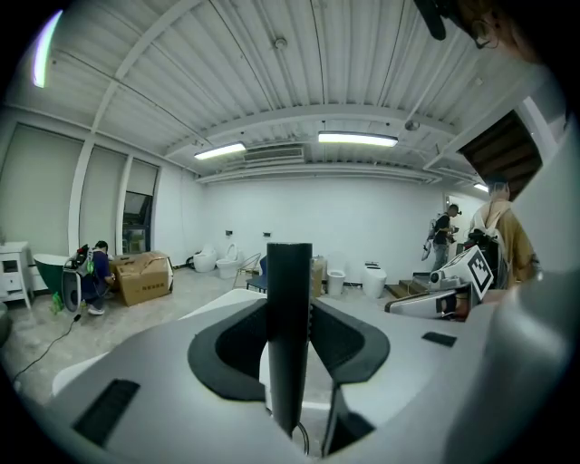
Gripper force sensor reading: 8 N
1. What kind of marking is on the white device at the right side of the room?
It has a black-and-white square marker that looks like a printed code.
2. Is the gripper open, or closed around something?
The gripper is closed around a dark upright cylinder.
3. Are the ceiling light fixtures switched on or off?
Switched on
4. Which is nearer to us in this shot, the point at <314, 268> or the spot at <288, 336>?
spot at <288, 336>
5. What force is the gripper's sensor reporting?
The gripper's force sensor is reporting 8 N.
